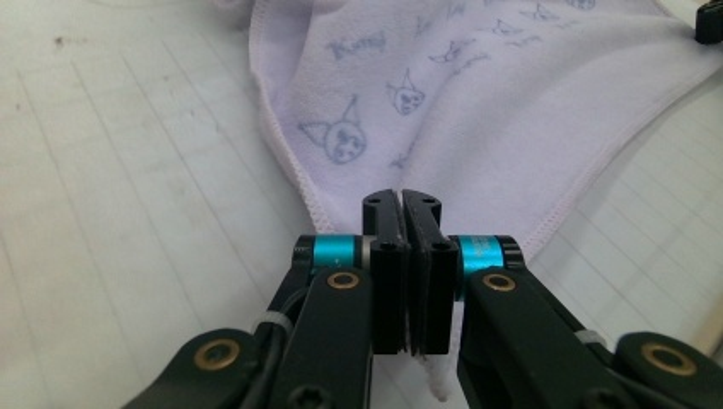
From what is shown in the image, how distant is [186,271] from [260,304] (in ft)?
0.09

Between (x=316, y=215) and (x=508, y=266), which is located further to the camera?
(x=316, y=215)

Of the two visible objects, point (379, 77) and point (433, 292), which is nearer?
point (433, 292)

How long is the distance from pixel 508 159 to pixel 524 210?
0.095 feet

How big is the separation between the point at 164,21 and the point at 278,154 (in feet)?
0.37

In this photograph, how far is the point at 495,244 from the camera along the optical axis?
8.4cm

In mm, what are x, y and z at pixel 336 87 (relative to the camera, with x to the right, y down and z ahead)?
(-11, -52, 166)

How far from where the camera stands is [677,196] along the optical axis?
0.19m

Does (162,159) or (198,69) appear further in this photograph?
(198,69)

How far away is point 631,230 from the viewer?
6.73 inches

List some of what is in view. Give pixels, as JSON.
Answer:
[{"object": "towel", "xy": [444, 109]}]

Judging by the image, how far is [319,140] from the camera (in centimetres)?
16.0

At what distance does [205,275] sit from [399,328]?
0.07 meters

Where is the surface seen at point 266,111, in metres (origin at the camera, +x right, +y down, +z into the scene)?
(-0.040, -0.039, 0.154)

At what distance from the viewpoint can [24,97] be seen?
149mm

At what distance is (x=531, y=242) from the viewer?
5.97 inches

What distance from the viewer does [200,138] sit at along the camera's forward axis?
15.4cm

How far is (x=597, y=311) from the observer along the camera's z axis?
14.4 cm
